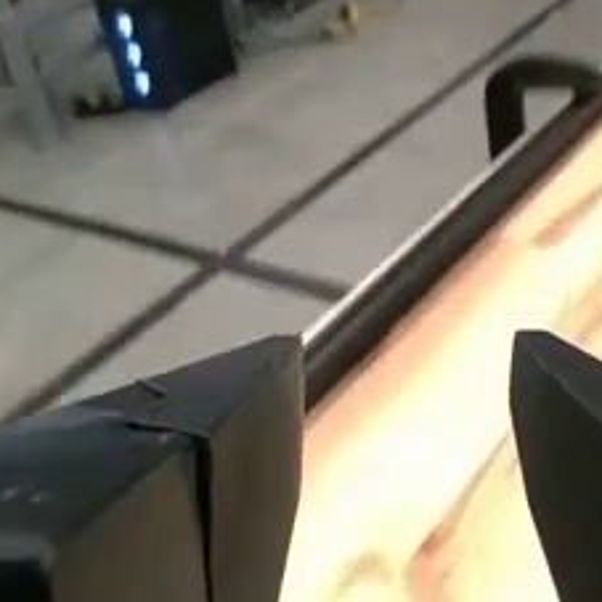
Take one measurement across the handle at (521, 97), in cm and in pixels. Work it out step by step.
True size ~ 8.8 cm
Endpoints: (487, 119), (579, 62)
Size in the image = sqrt((579 - 487)**2 + (119 - 62)**2) = 108 px
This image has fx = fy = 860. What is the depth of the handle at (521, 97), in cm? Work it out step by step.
Distance = focal length * true size / size in the image = 860 * 8.8 / 108 = 70.1 cm
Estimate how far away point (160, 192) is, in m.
2.950
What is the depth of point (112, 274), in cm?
248.7
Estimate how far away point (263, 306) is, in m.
2.166
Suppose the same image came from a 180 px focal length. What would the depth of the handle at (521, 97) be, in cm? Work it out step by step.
Distance = focal length * true size / size in the image = 180 * 8.8 / 108 = 14.7 cm
